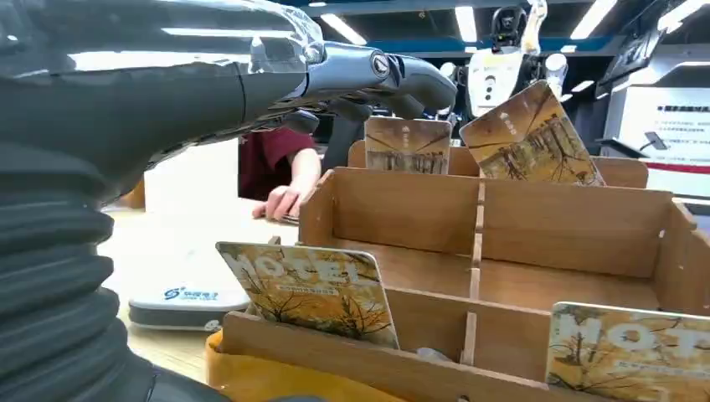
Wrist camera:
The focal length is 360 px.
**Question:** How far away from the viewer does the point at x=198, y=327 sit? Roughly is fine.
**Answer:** About 239 millimeters.

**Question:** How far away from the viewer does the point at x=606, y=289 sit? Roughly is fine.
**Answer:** About 196 millimeters.

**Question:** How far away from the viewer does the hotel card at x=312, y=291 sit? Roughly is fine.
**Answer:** About 120 millimeters.

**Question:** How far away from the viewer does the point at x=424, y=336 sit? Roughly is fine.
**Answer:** About 146 millimeters.

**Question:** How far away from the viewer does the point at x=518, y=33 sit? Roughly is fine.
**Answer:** About 1854 millimeters.

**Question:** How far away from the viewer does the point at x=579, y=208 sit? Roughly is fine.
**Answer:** About 204 millimeters.

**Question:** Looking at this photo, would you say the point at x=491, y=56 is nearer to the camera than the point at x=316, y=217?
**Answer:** no

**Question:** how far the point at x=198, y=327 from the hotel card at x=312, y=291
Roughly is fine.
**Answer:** Somewhere around 159 millimeters.

